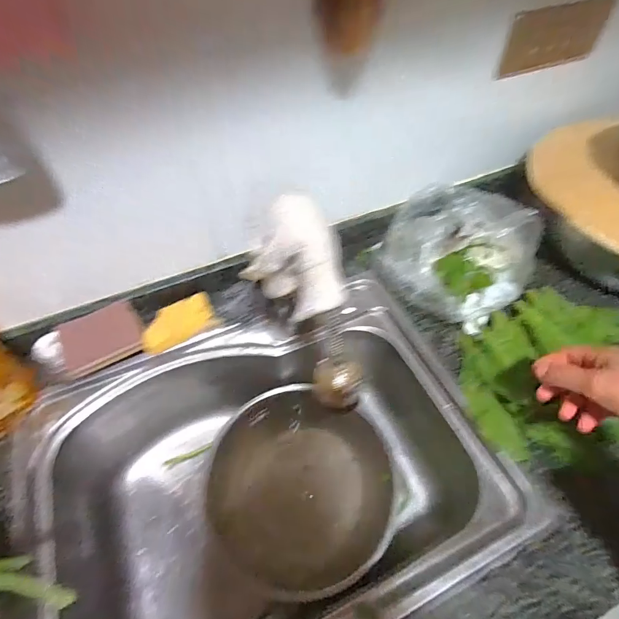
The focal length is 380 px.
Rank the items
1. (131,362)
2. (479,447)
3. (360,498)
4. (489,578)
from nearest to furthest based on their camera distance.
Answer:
1. (489,578)
2. (479,447)
3. (131,362)
4. (360,498)

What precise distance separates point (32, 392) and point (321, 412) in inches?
17.01

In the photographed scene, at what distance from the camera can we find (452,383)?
54.0 cm

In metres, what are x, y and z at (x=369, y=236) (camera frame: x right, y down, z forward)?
(0.106, -0.130, 0.674)

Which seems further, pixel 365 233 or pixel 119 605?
pixel 365 233

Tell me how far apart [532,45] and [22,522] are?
914 mm

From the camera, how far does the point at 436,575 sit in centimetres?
40.4

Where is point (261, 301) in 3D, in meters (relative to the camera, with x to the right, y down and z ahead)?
(-0.075, -0.013, 0.603)

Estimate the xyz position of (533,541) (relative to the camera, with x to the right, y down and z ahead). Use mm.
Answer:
(249, 259, 423)

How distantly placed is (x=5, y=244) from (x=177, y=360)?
0.344 metres

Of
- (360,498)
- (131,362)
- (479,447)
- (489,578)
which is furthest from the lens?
(360,498)

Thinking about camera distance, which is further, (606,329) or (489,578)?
(606,329)

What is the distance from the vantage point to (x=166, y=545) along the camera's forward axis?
0.585m

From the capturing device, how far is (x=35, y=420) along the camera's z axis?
510mm

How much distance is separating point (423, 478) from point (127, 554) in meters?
0.465

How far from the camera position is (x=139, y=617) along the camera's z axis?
50.6 centimetres

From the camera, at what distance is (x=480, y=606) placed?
0.387 m

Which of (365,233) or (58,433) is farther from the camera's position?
(365,233)

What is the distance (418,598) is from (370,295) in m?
0.404

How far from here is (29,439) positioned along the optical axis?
0.497 m

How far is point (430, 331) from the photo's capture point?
588 mm

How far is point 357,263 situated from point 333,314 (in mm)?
109

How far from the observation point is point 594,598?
1.265 ft
